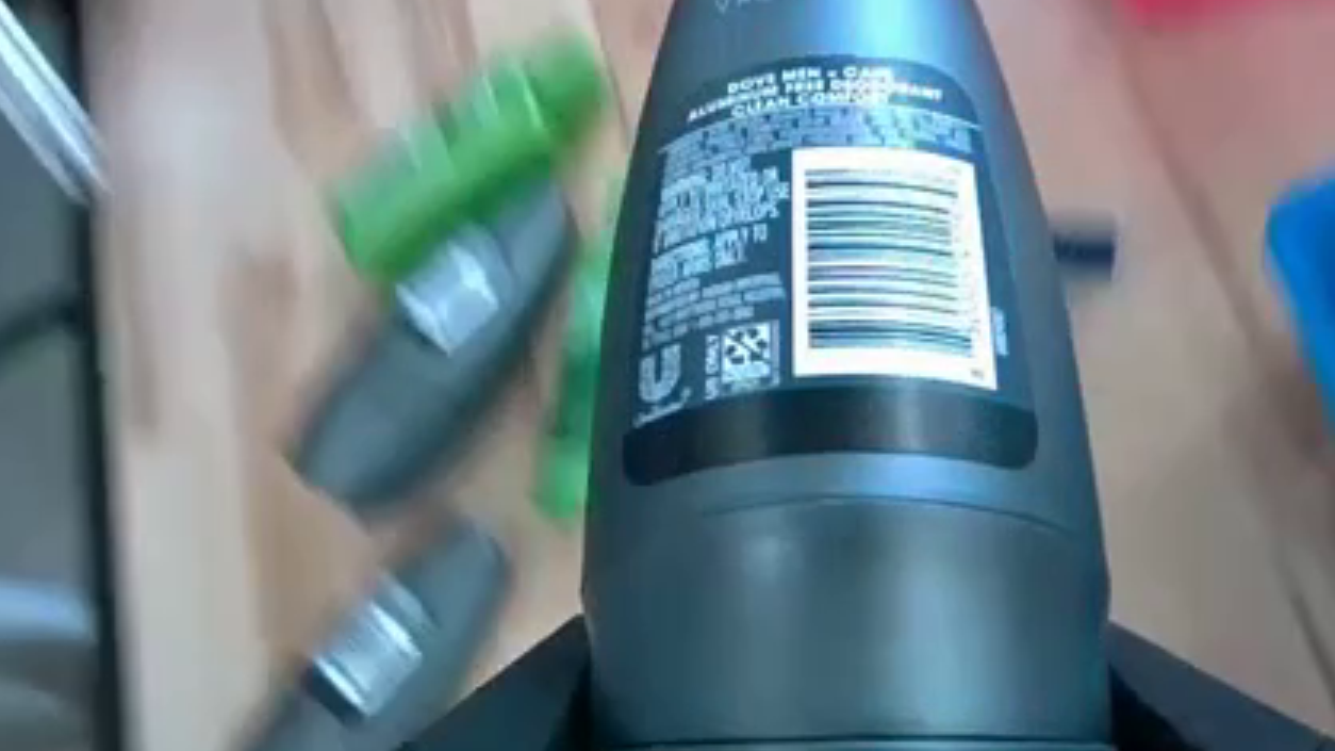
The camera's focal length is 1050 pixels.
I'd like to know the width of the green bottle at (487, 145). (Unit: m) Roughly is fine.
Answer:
0.03
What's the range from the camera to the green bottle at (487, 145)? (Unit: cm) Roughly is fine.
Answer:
32
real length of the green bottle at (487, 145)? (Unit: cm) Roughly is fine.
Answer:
10
